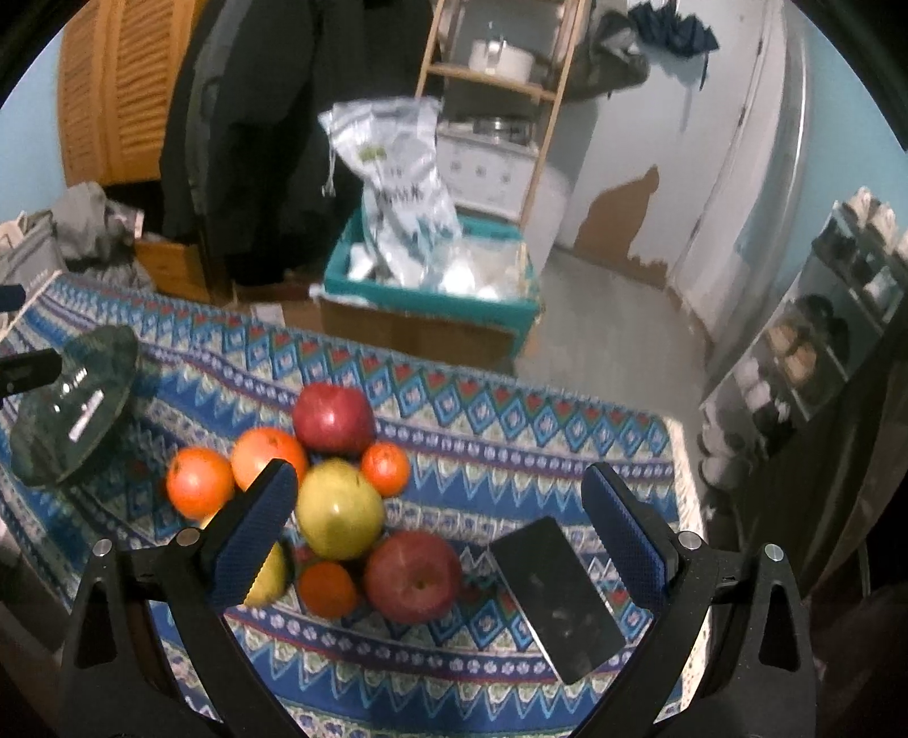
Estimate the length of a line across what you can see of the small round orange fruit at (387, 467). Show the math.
Real span ≈ 4.4 cm
Edge pixels: (368, 448), (405, 485)
Apparent span = √((405 - 368)² + (485 - 448)²) = 52 px
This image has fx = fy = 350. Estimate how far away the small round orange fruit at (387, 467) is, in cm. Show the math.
Depth = focal length · real span / apparent span = 350 · 4.4 / 52 = 29.6 cm
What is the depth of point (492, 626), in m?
0.227
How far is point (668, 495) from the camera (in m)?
0.306
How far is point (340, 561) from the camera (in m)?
0.230
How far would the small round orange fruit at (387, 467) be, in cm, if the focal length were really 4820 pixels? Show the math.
Depth = focal length · real span / apparent span = 4820 · 4.4 / 52 = 407.8 cm
